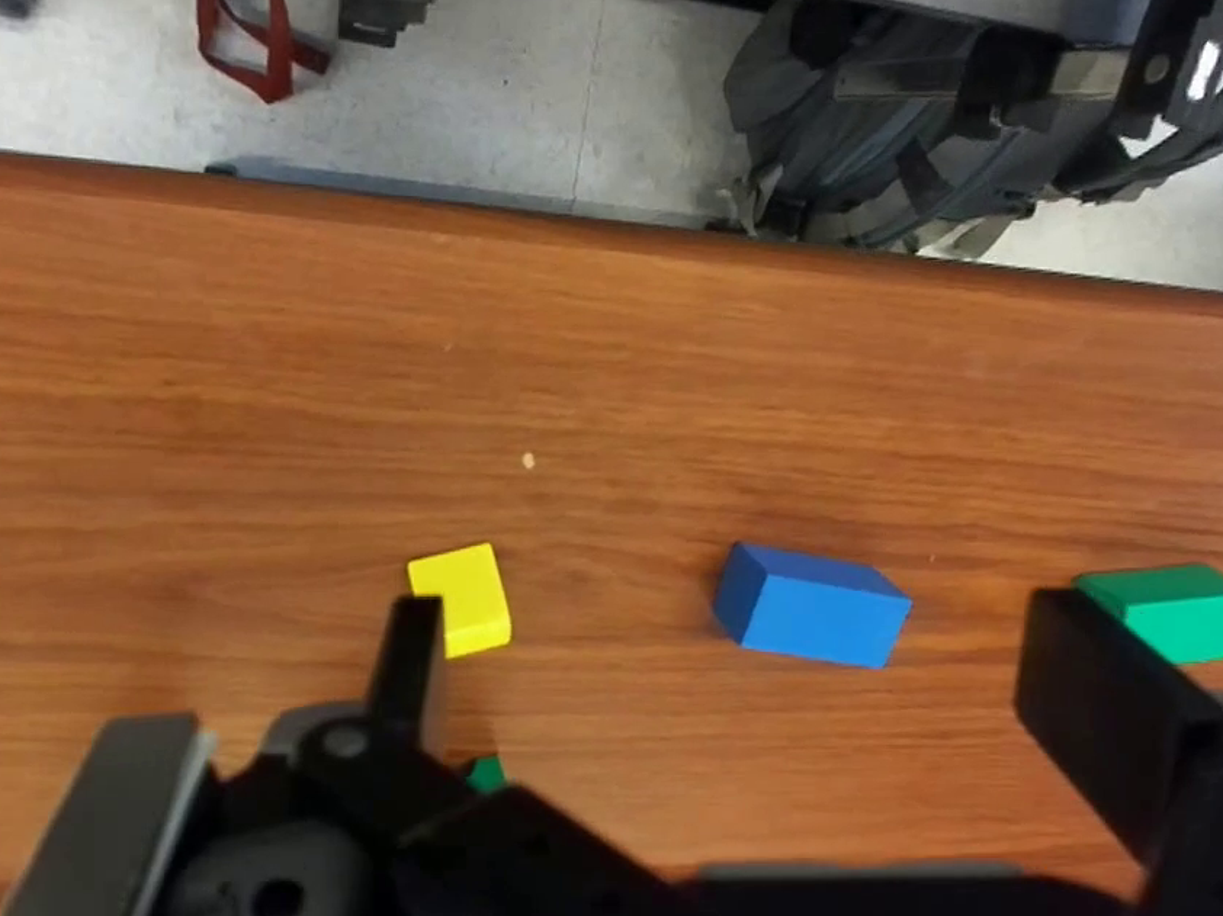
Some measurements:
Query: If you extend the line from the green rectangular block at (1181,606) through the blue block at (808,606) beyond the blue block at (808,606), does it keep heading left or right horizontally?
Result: left
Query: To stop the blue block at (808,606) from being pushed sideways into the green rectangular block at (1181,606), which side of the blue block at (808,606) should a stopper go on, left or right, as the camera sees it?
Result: right
